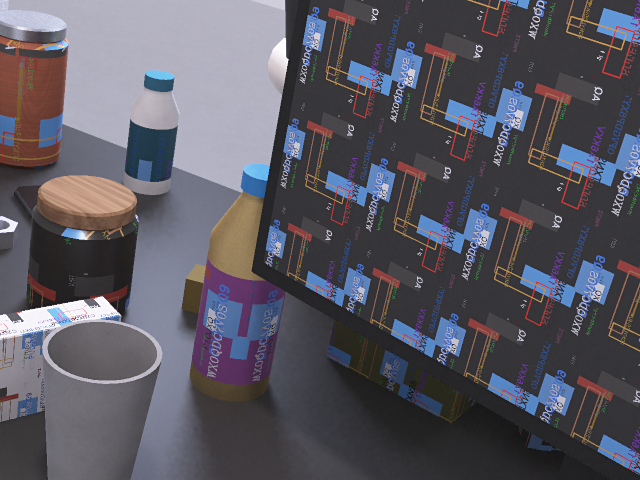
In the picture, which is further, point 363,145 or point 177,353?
point 177,353

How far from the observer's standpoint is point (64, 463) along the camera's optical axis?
1.901 feet

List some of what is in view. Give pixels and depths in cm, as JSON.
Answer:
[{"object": "jar", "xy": [31, 88], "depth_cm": 100.0}]

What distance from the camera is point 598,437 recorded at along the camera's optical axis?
1.691 ft

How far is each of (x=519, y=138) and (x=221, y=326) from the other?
290 mm

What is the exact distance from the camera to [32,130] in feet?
3.35

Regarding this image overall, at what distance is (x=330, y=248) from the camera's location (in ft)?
1.98

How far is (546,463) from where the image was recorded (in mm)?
737

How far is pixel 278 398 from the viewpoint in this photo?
749mm

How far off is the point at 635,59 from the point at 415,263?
0.561 feet

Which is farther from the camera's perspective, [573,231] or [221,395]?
[221,395]

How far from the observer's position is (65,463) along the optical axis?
57.9 cm

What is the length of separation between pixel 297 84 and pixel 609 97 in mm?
195

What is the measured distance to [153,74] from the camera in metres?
1.01

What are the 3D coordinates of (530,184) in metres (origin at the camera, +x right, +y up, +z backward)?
(0.108, 0.029, -0.508)

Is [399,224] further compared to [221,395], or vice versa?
[221,395]

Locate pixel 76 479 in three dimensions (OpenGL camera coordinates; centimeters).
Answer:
(-14.3, -14.1, -58.3)

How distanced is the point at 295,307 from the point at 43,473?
1.018 feet
